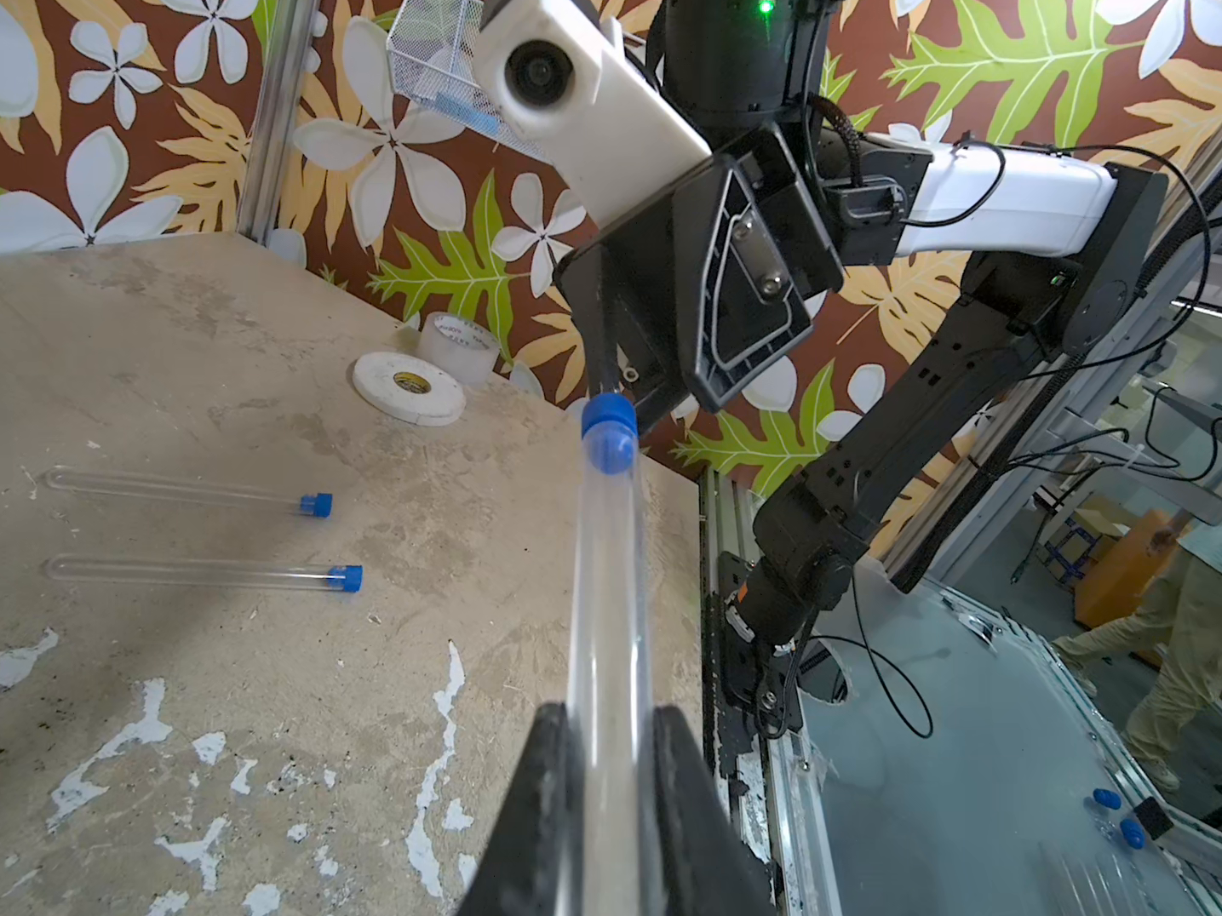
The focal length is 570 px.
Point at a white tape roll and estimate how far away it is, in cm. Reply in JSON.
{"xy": [403, 386], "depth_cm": 62.5}
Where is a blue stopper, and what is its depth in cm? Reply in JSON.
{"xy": [347, 574], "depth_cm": 38.7}
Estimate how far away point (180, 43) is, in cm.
60.6
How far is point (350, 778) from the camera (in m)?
0.300
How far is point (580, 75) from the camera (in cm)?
17.8
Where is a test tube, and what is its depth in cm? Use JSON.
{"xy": [125, 484], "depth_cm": 37.6}
